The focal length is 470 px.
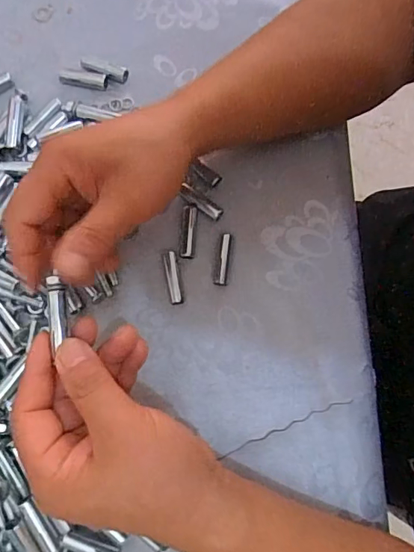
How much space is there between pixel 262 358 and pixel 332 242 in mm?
105

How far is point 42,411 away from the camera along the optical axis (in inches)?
10.18

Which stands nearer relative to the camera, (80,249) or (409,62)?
(80,249)

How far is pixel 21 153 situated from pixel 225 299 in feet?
0.673

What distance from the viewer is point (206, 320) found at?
35.3 centimetres

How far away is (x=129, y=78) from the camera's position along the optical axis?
393 mm

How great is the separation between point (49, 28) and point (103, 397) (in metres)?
0.334

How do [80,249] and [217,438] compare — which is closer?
[80,249]

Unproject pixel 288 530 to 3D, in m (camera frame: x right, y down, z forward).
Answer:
(0.044, 0.138, 0.259)

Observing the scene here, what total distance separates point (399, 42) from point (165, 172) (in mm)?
211

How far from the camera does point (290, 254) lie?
36.2cm

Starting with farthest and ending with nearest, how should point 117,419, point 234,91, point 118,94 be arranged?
point 118,94
point 234,91
point 117,419

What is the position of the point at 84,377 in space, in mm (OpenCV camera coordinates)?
(-65, 54, 256)

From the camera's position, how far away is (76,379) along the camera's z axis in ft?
0.837

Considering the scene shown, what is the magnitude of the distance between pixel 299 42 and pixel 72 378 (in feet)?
0.855

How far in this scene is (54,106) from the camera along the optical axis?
15.03 inches

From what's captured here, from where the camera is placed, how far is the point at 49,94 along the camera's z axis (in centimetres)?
38.9

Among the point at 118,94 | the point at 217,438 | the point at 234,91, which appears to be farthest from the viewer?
the point at 118,94

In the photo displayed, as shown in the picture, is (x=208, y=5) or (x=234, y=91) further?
(x=208, y=5)

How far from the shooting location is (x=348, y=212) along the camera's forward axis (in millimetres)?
370

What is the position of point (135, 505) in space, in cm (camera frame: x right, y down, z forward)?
(-3.5, 11.4, 23.8)

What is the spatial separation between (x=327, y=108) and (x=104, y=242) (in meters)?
0.207

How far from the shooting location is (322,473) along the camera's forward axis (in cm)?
33.1
